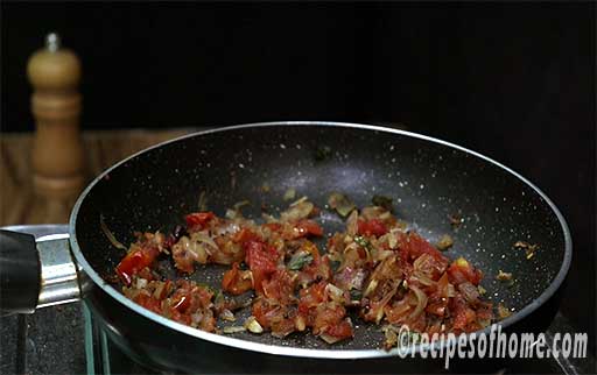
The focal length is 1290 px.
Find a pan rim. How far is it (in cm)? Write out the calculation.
Position in the image: (286, 348)
Edge pixels: (76, 254), (569, 243)
Size in pixels = √((569 − 76)² + (254 − 243)²) = 493 px
Real size ≈ 25.0 cm
Depth = focal length × real size ÷ size in pixels = 1290 × 25.0 ÷ 493 = 65.4 cm
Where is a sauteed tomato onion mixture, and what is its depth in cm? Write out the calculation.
Position in the image: (308, 274)
Edge pixels: (119, 263), (479, 281)
Size in pixels = √((479 − 119)² + (281 − 263)²) = 360 px
Real size ≈ 21.3 cm
Depth = focal length × real size ÷ size in pixels = 1290 × 21.3 ÷ 360 = 76.3 cm
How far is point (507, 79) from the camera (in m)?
1.070
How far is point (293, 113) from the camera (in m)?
1.369
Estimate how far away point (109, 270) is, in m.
0.764
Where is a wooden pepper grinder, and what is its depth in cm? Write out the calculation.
Position in the image: (57, 121)
Edge pixels: (53, 33), (62, 205)
Size in pixels = √((62 − 53)² + (205 − 33)²) = 172 px
Real size ≈ 15.2 cm
Depth = focal length × real size ÷ size in pixels = 1290 × 15.2 ÷ 172 = 114.0 cm
